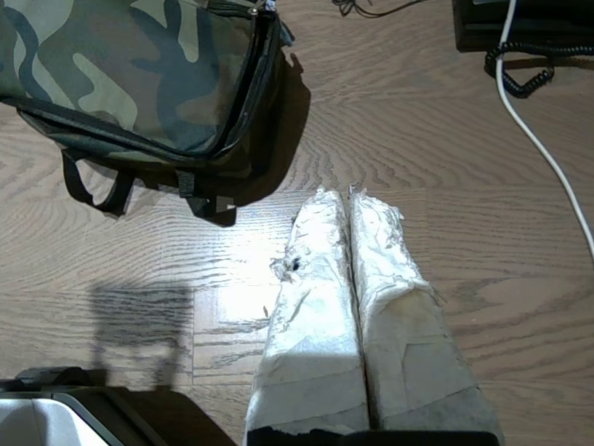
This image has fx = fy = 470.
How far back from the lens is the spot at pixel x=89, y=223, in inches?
~27.3in.

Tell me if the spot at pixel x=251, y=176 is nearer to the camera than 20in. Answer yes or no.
No.

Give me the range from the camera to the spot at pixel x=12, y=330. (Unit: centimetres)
~66.3cm.

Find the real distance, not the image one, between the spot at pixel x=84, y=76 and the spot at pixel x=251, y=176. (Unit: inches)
~9.9in.

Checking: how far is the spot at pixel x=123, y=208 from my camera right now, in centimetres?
~69.2cm.

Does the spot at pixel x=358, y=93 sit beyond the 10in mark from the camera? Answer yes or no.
Yes.

